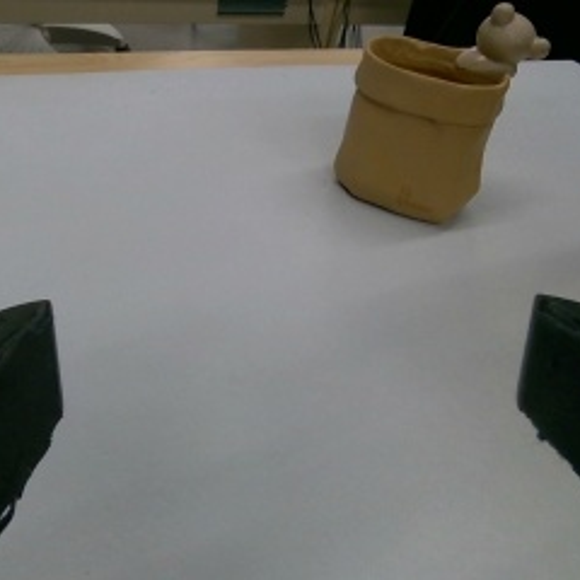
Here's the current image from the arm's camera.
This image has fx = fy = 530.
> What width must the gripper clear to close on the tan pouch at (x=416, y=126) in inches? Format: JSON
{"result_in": 2.8}
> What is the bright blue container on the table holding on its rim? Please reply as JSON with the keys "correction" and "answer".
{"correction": "The container is tan, not bright blue.", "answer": "A small beige bear figure is on its rim."}
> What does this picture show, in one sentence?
It shows a tan container with a little bear figure on its rim, sitting on a pale table in view of a gripper's two dark fingers.
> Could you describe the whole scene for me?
A tan, pouch-like container with a folded rim stands on a pale tabletop, with a small beige bear figure perched on its edge. Two dark gripper fingers come in from the left and right sides, and the table in front of the container is empty. Behind the table's far edge, some cables and other background items can be partly seen.
